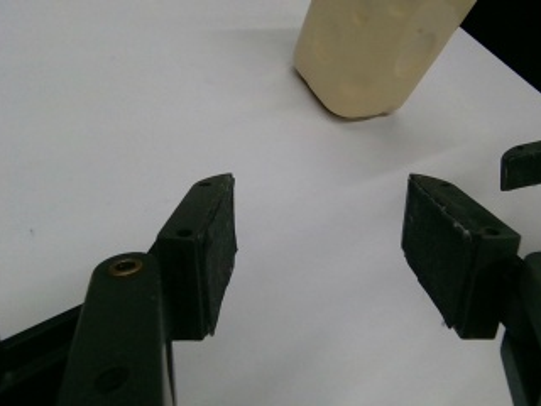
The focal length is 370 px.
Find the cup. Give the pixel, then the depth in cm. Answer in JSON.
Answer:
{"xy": [372, 51], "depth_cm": 23.1}

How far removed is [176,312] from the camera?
0.081 m

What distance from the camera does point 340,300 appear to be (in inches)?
7.39

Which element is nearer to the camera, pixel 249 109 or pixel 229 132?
pixel 229 132

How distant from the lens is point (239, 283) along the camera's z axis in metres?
0.179

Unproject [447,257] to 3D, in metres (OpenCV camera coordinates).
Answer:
(0.043, 0.013, 0.085)

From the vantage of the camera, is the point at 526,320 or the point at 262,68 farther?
the point at 262,68

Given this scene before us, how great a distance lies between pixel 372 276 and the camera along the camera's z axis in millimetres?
202

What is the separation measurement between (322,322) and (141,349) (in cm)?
13.6

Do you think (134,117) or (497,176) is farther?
(497,176)

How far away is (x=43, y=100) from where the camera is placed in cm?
21.5

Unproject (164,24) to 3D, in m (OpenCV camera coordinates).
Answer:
(-0.083, -0.141, 0.295)

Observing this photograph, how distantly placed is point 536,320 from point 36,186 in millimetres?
201

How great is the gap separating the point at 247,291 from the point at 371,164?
13.7 cm

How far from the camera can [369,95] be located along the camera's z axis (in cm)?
26.2

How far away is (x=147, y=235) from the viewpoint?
18.2 cm

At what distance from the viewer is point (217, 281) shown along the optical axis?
0.290ft
